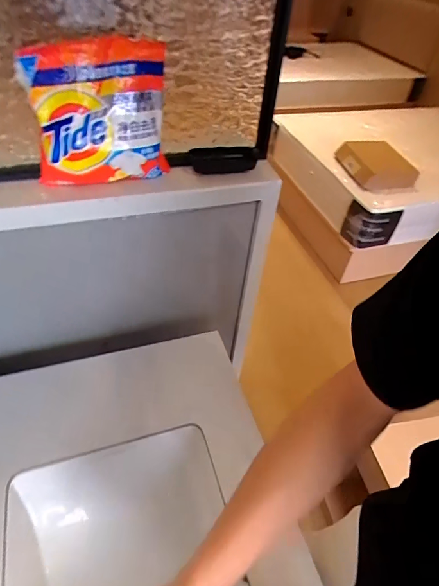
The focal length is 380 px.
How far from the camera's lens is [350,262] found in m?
1.941

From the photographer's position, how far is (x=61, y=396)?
58.3cm

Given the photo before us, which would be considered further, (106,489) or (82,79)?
(106,489)

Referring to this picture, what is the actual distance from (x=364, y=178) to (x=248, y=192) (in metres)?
1.394

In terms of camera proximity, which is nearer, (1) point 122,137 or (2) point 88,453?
(1) point 122,137

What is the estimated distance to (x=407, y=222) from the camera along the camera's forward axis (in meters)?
1.765

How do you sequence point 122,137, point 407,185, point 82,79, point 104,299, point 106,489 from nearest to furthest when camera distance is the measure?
point 82,79 → point 122,137 → point 106,489 → point 104,299 → point 407,185

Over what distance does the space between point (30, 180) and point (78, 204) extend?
8.6 centimetres

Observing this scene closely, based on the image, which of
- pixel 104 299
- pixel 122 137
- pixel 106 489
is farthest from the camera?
pixel 104 299

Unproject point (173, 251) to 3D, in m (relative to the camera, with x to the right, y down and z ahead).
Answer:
(-0.084, -0.076, 0.690)

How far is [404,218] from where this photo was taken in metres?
1.729

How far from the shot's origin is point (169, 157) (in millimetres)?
608

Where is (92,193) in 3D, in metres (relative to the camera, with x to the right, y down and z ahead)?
(-0.197, -0.154, 0.582)

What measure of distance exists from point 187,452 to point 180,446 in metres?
0.017

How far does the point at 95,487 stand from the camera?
59.2cm

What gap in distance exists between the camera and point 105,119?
0.506 m

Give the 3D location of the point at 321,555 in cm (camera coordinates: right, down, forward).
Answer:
(15.6, 39.9, 57.1)

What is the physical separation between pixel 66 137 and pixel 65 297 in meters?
0.316

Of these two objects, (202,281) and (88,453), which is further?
(202,281)

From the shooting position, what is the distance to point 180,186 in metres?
0.611

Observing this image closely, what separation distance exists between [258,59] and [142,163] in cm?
21.6

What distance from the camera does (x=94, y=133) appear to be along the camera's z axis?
515mm

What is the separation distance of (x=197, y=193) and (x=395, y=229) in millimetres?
1482
